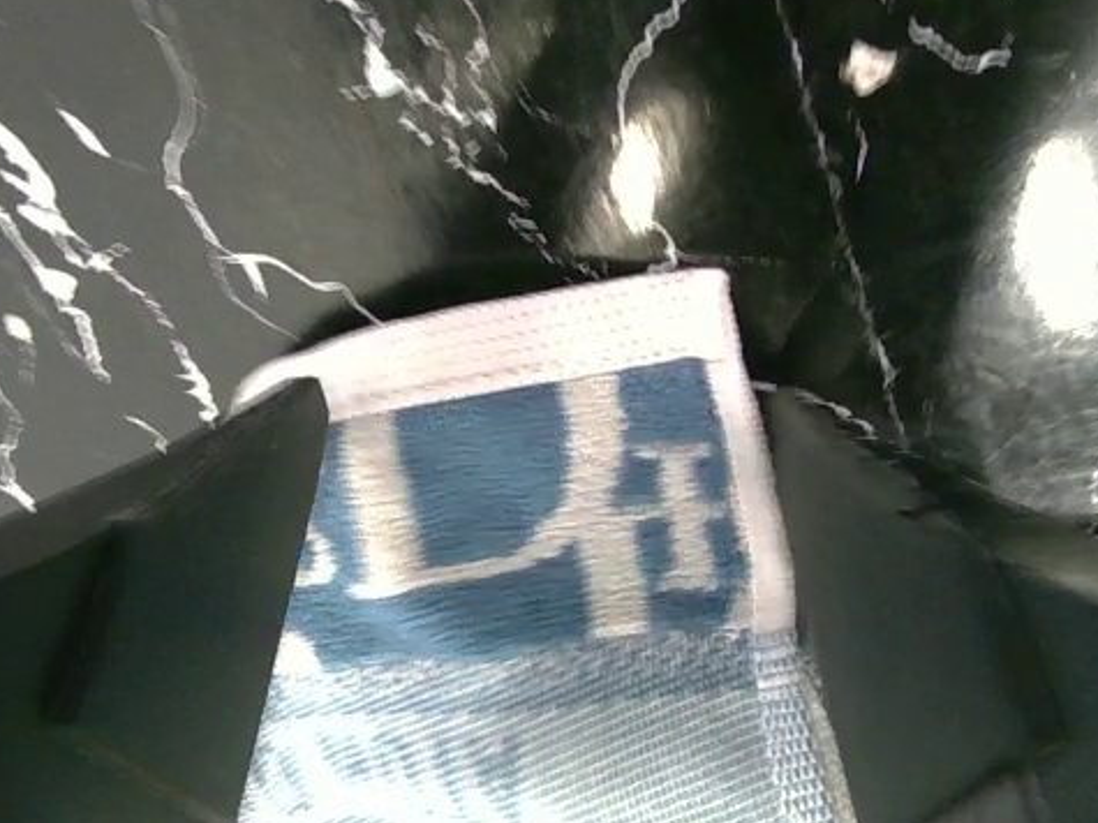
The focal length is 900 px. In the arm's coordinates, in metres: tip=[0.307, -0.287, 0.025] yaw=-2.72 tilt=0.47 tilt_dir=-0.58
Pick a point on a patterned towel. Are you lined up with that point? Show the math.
Patterned towel: at (542, 641)
Where the gripper would land: (546, 407)
Gap right in the image ~ 0.005 m
Gap up in the image ~ -0.034 m
Image right, in the arm's axes = (cos(yaw), sin(yaw)) = (cos(-2.72), sin(-2.72)) = (-0.912, -0.409)
Image up, in the arm's axes = (-sin(yaw), cos(yaw)) = (0.409, -0.912)
Move = gap right * image right + gap up * image up = 0.005 * (-0.912, -0.409) + (-0.034) * (0.409, -0.912) = (-0.018, 0.029) m
Goal = tip + move = (0.307, -0.287) + (-0.018, 0.029) = (0.289, -0.258) m
Distance to move = sqrt((-0.018)**2 + 0.029**2) = 0.034 m
Lined up (within 0.02 m)? 0.034 >= 0.02, so no
